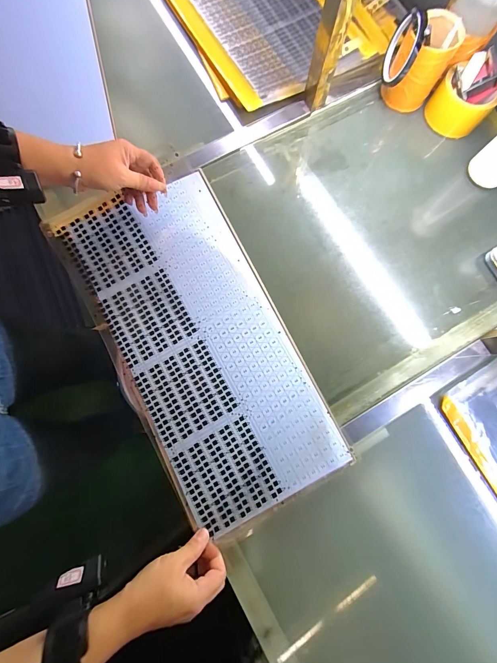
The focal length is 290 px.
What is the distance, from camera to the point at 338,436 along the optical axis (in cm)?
41.5

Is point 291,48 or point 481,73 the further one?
point 291,48

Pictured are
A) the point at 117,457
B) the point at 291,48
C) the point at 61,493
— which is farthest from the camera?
the point at 117,457

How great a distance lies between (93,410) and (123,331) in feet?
1.95

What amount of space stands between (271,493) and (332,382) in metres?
0.18

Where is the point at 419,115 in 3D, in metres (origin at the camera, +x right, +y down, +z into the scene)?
(0.318, -0.404, 0.526)

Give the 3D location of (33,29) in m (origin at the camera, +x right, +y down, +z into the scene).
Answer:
(-0.460, -0.647, 0.603)

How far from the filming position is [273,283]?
0.49m

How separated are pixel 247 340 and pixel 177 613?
32.2 cm

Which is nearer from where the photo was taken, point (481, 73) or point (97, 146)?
point (97, 146)

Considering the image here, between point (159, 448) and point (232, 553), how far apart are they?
0.17 m

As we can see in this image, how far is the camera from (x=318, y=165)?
0.50 meters

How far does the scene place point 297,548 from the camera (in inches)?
31.45

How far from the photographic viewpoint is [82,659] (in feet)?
0.96

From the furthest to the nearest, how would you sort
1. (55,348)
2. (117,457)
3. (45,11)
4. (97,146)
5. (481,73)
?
(117,457)
(55,348)
(45,11)
(481,73)
(97,146)

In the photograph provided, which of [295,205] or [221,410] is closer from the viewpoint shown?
[221,410]

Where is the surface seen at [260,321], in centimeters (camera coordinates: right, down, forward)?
(1.8, -1.7, 45.1)

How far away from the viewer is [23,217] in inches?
39.72

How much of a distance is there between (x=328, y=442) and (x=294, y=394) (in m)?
0.08

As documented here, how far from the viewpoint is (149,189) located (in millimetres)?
420

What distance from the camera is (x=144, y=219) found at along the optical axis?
0.44m

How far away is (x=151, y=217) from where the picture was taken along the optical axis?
1.446ft

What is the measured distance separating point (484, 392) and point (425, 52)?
0.52 m
